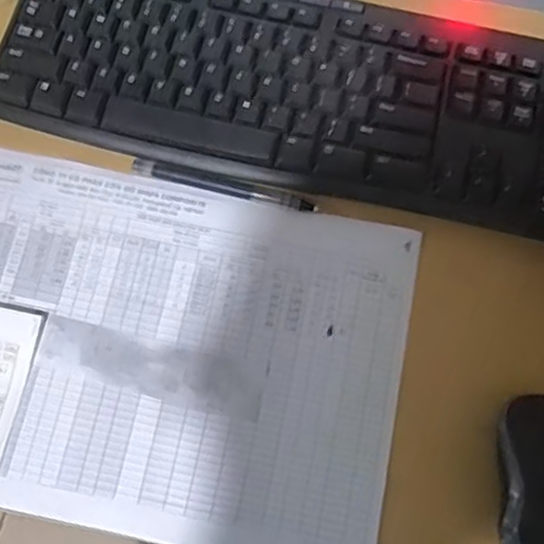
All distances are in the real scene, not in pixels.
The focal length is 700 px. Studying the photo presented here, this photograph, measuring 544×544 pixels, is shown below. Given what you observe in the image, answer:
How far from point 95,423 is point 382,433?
0.166 meters

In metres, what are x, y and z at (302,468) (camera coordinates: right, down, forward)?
(0.017, 0.112, 0.404)

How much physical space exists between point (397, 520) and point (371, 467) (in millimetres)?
32

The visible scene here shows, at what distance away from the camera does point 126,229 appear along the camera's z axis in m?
0.436

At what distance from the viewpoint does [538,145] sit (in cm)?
44.2

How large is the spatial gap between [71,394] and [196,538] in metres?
0.108

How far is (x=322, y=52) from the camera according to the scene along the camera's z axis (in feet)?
1.486

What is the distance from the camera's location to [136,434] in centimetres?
40.6

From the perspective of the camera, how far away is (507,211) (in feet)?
1.417

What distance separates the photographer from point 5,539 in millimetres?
1356

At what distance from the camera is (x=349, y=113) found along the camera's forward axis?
442mm

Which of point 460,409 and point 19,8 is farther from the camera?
point 19,8

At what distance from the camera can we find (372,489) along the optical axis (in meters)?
0.403

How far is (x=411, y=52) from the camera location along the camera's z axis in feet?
1.495

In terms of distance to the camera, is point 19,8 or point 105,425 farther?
point 19,8

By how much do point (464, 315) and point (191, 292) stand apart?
168 millimetres

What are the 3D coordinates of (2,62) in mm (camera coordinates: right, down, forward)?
(-175, -136, 446)

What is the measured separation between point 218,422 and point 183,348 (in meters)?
0.049

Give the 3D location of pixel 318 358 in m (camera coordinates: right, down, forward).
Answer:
(0.028, 0.052, 0.421)

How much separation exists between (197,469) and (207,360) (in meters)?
0.062
